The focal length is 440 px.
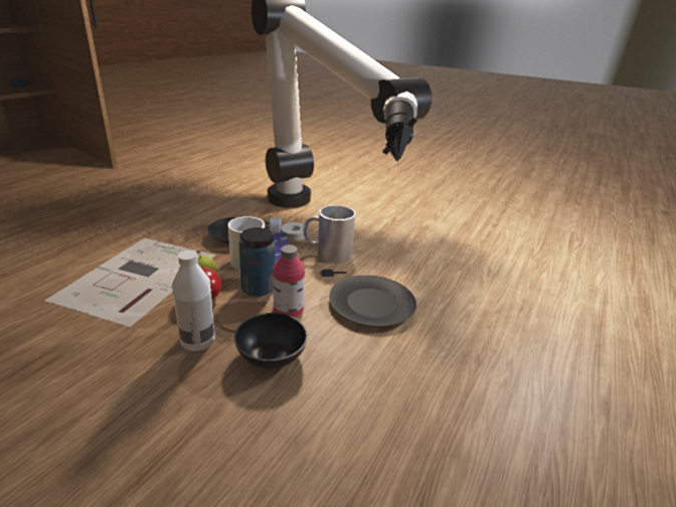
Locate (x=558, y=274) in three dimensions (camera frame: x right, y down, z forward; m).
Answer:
(0.529, 0.050, 1.084)

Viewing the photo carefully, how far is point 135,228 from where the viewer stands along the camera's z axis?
1151mm

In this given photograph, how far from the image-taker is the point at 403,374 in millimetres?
753

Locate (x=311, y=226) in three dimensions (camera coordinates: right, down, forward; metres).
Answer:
(-0.075, -0.074, 1.226)

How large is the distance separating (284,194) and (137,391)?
0.773 meters

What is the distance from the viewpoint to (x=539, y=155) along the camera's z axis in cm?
198.9

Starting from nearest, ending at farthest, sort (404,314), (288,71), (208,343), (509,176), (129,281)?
(208,343)
(404,314)
(129,281)
(288,71)
(509,176)

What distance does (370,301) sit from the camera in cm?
92.7

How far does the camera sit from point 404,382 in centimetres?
73.7

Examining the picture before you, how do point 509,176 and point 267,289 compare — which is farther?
point 509,176

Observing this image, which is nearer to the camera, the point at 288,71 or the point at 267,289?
the point at 267,289

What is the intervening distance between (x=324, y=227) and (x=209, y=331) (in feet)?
1.239

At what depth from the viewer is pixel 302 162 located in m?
1.295

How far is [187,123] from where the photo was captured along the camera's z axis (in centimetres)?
214.9

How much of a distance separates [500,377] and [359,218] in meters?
0.650

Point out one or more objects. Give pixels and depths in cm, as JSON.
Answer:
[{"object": "coaster", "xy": [237, 314], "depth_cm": 85.9}, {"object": "mug", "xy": [333, 233], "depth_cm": 102.2}, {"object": "bowl", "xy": [271, 340], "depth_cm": 79.8}]

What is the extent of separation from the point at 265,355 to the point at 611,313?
0.728 m

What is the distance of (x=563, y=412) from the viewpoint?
70.6 cm
